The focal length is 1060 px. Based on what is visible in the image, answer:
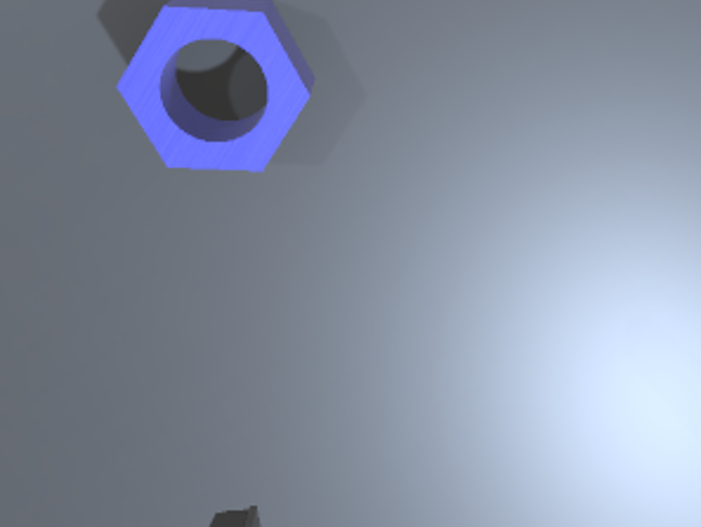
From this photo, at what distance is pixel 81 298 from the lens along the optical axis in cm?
24.9

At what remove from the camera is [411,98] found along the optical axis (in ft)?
0.752

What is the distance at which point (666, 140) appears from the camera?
0.231 m

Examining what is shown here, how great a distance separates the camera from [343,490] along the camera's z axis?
10.51 inches

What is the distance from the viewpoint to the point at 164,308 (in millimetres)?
250

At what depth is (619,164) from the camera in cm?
23.3

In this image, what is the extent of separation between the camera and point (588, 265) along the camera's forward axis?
0.243 metres

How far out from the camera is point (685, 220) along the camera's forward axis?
238 mm
